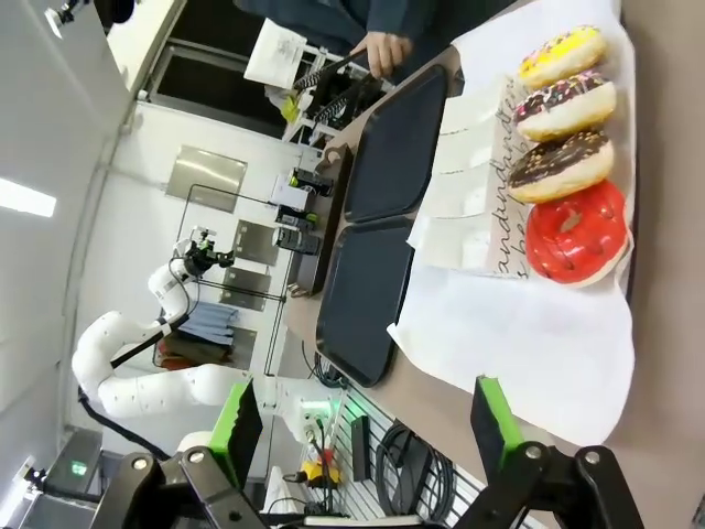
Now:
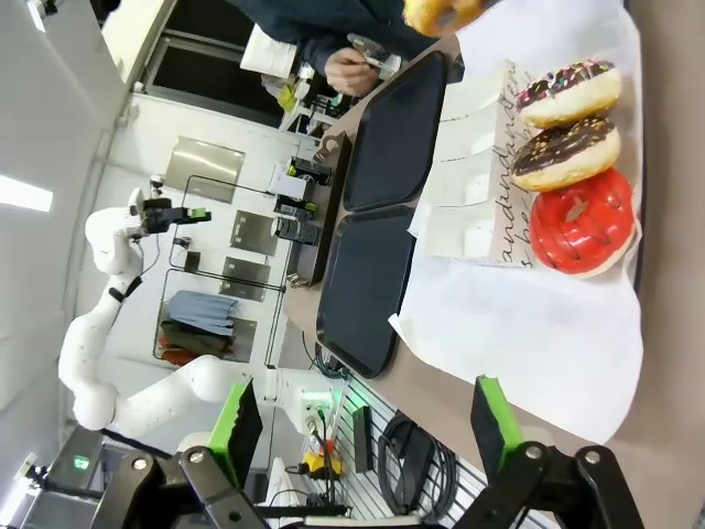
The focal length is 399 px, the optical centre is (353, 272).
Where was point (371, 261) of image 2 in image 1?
[371, 272]
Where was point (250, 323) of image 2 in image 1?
[250, 332]
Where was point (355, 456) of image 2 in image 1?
[353, 465]
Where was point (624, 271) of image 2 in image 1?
[616, 281]
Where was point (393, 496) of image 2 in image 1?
[391, 505]
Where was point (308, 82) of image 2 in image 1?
[312, 93]
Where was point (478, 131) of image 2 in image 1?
[476, 145]
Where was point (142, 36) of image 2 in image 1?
[147, 45]
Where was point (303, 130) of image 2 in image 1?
[306, 141]
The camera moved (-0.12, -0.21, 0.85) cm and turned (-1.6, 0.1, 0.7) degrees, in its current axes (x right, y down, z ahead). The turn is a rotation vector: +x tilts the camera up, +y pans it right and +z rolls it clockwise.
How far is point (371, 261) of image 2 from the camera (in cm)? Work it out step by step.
Same point in image 1: (371, 272)
Lens distortion: small
With the camera's turn undone = (371, 272) rotated by (1.6, -0.1, -0.7) degrees = (370, 261)
Shift in x = 370 − 371 = -1 px, too small to triangulate
Depth ≈ 67.7 cm
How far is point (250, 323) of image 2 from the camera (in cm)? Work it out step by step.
Same point in image 1: (250, 332)
Lens distortion: small
With the camera's turn undone = (250, 332) rotated by (1.6, -0.1, -0.7) degrees = (250, 322)
Shift in y = 322 − 323 = -1 px, too small to triangulate
Depth ≈ 377.6 cm
